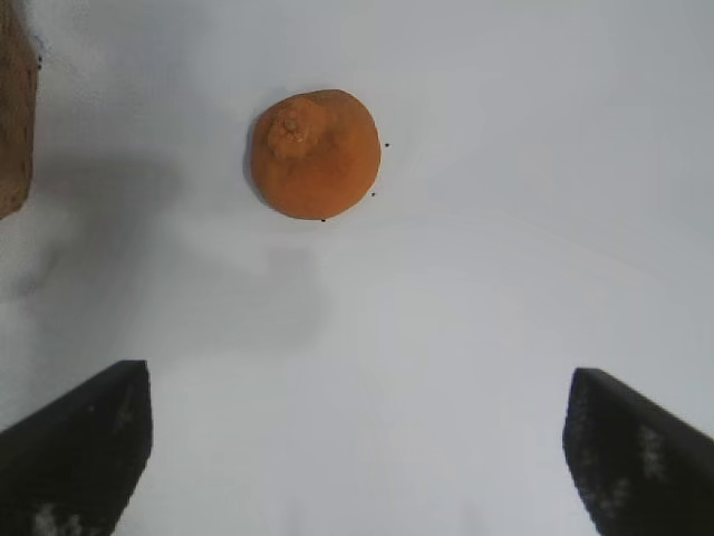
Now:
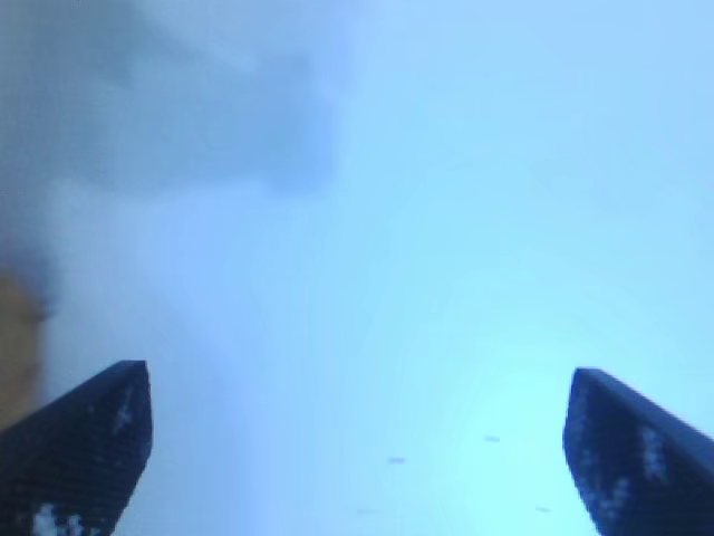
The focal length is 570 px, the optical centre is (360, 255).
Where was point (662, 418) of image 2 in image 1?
on the gripper
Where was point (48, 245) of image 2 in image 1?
out of view
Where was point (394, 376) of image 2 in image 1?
[426, 78]
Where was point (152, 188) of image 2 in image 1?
out of view
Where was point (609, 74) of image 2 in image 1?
out of view
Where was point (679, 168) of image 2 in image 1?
out of view
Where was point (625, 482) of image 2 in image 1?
on the gripper
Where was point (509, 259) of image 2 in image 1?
out of view
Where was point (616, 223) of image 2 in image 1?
out of view
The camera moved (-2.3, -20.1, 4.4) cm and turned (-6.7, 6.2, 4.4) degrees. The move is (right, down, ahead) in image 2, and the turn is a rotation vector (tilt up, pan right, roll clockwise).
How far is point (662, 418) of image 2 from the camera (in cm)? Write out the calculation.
Same point in image 1: it moves with the camera, so can't triangulate
Depth ≈ 9.8 cm
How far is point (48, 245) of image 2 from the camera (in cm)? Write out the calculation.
Same point in image 1: out of view, so can't triangulate
Depth ≈ 26.8 cm
